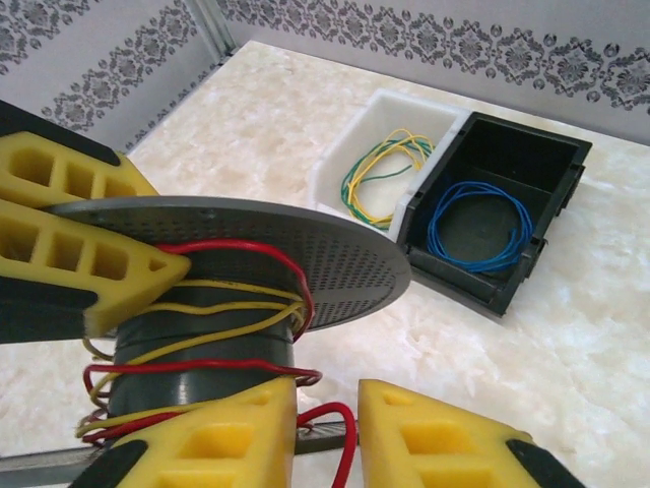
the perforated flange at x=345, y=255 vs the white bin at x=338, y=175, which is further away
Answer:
the white bin
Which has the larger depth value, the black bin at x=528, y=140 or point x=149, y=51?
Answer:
point x=149, y=51
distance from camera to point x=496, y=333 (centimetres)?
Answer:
38.5 centimetres
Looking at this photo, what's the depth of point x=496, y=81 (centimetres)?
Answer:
50.8 centimetres
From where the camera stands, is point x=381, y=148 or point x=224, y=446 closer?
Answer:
point x=224, y=446
